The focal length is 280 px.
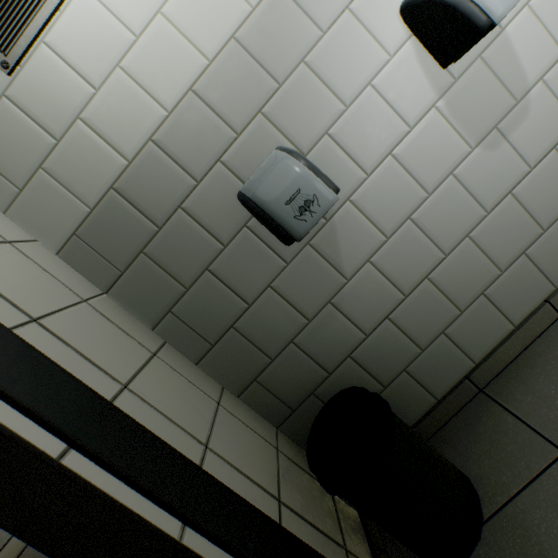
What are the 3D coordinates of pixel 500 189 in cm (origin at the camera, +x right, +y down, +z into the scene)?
(95, -39, 120)

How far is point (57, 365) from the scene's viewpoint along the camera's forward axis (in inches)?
29.8

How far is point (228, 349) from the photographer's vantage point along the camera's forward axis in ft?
4.18

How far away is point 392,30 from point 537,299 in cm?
132

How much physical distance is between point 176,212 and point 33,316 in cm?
60

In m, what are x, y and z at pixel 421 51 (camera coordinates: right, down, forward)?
(0.56, -0.90, 1.10)

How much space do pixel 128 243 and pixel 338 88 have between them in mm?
1066

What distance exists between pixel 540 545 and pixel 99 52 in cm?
225

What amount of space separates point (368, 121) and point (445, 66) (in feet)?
1.15

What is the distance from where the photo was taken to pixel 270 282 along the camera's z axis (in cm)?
123

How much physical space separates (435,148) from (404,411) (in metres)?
1.21

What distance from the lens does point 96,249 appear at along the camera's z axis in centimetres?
117

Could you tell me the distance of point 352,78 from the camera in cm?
111

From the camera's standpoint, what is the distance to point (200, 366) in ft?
4.21

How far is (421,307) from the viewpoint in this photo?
128 cm

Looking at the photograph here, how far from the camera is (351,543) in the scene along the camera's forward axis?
42.8 inches

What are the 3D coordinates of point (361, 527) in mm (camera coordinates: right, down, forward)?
(359, 1082, 1217)

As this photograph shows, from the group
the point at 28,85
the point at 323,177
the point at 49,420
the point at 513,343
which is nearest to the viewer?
the point at 49,420

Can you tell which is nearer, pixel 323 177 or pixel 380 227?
pixel 323 177

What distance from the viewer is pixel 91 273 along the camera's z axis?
119 cm

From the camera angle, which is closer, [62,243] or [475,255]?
[62,243]

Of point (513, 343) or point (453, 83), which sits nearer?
point (453, 83)

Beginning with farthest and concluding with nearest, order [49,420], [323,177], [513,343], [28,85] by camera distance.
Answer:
[513,343]
[28,85]
[323,177]
[49,420]
